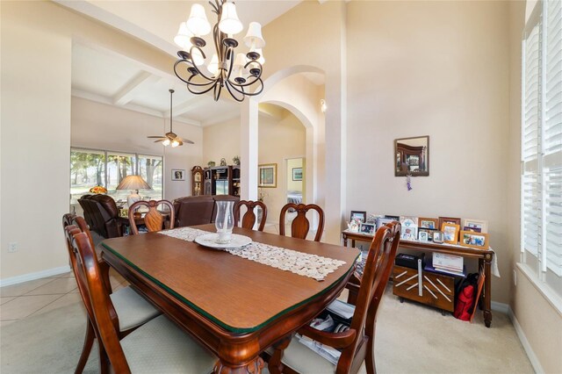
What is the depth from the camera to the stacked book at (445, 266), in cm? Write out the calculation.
Edges: (426, 262), (464, 268)
Real size across the view ≈ 37.0 cm
Size in pixels = √((464 - 426)² + (268 - 262)²) = 38 px
Focal length ≈ 220 px
Distance = focal length × real size / size in pixels = 220 × 37.0 / 38 = 214.2 cm
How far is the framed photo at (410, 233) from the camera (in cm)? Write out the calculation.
Edges: (401, 233), (417, 233)
Real size across the view ≈ 17.3 cm
Size in pixels = 417 - 401 = 16 px
Distance = focal length × real size / size in pixels = 220 × 17.3 / 16 = 237.9 cm
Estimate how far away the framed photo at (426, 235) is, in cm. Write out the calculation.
Edges: (417, 230), (436, 230)
Real size across the view ≈ 18.8 cm
Size in pixels = 436 - 417 = 19 px
Distance = focal length × real size / size in pixels = 220 × 18.8 / 19 = 217.7 cm
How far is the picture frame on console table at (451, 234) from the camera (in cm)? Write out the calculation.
Edges: (450, 222), (450, 244)
Real size across the view ≈ 20.7 cm
Size in pixels = 244 - 222 = 22 px
Distance = focal length × real size / size in pixels = 220 × 20.7 / 22 = 207.0 cm
